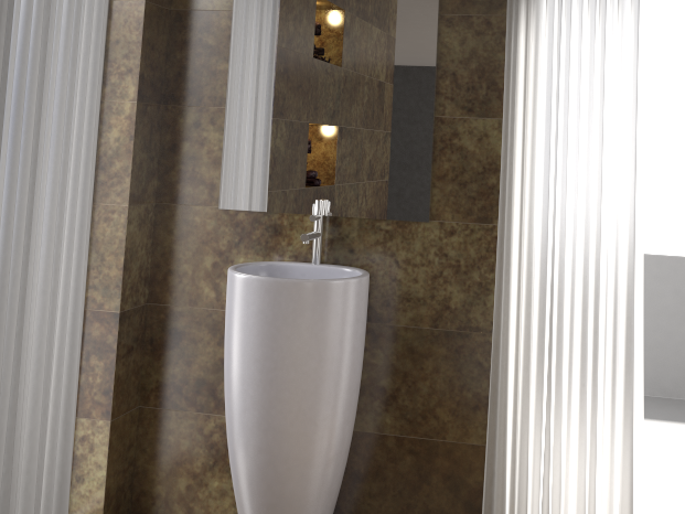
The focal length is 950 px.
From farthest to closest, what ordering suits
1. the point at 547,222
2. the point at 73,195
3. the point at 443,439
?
the point at 443,439
the point at 547,222
the point at 73,195

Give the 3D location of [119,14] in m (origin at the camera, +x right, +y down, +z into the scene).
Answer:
(-0.79, -0.85, 3.34)

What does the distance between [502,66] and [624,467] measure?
1.33 metres

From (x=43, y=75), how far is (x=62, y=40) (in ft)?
0.52

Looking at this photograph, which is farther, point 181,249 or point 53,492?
point 181,249

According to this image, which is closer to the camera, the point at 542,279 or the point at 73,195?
the point at 73,195

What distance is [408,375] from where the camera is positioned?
3387 mm

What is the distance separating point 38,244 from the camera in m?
2.83

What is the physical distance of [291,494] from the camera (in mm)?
3126

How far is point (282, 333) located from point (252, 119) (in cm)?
84

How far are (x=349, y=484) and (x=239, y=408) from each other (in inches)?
22.6

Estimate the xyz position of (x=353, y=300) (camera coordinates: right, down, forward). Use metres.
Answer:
(0.04, 0.13, 3.09)

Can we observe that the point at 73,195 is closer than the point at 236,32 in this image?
Yes

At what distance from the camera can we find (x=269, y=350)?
3036mm

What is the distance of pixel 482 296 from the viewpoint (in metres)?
3.29

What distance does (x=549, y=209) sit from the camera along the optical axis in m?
3.19

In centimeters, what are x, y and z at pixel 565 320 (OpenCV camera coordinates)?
(73, 20, 322)

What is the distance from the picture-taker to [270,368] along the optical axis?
304 centimetres

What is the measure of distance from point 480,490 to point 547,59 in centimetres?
143

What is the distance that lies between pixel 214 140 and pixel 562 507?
1.70m

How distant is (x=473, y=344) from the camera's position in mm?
3314

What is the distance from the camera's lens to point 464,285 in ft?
10.8

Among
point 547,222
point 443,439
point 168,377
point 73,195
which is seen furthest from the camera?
point 168,377
